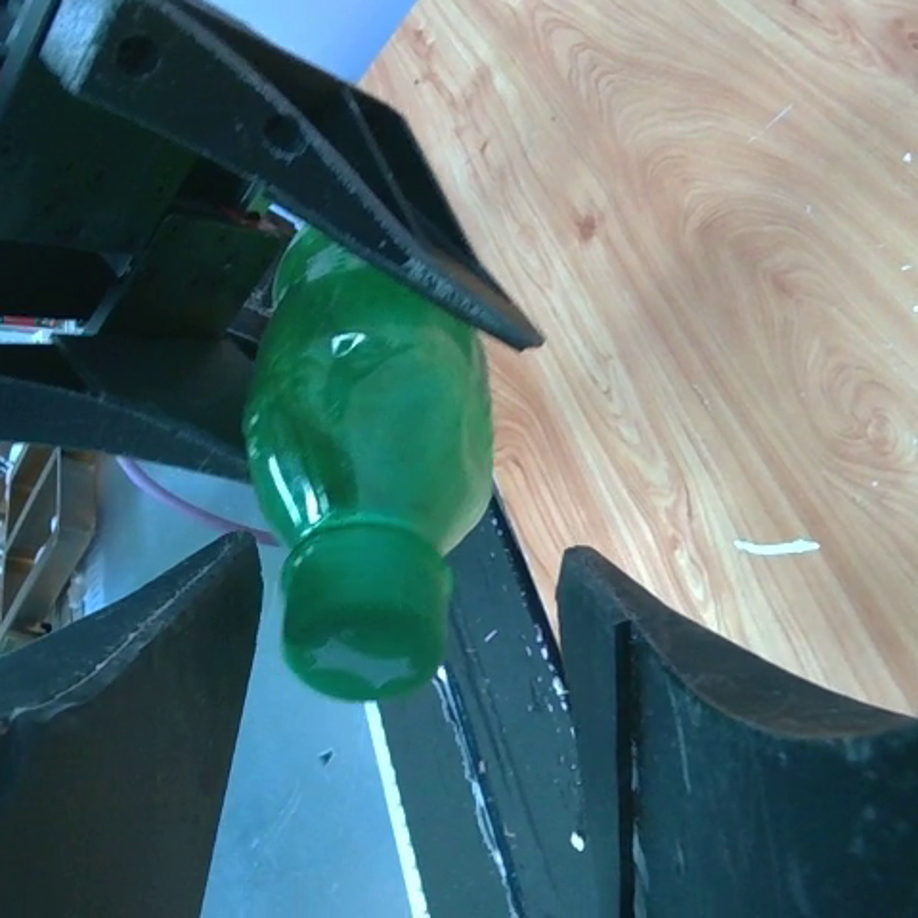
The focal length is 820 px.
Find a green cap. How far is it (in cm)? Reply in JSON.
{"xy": [366, 572], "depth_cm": 14.2}
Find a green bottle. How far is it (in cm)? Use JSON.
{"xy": [371, 402], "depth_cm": 16.7}
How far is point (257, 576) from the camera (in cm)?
14.8
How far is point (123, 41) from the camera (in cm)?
14.3
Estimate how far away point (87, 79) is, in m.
0.141
